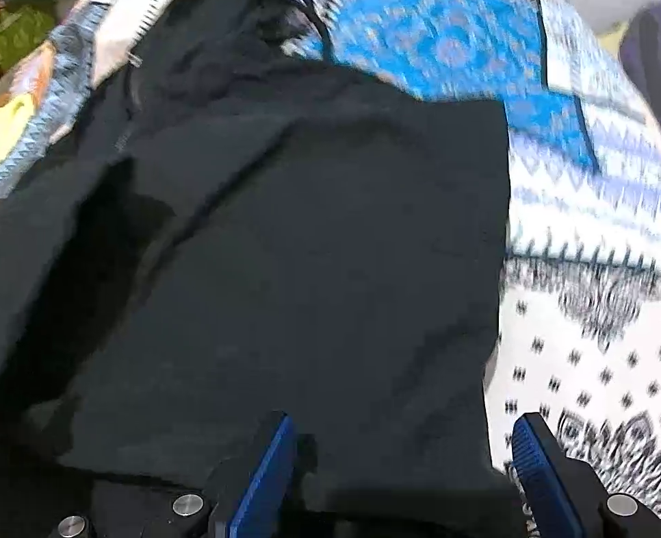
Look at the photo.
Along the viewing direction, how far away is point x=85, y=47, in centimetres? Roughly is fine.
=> 43 centimetres
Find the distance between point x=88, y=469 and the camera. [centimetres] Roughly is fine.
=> 13 centimetres
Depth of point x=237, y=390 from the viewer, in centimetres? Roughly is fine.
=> 15 centimetres
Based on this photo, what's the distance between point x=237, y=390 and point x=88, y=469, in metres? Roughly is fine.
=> 0.07 metres
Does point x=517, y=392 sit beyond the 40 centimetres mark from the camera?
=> No
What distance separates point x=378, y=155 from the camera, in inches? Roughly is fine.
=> 8 inches
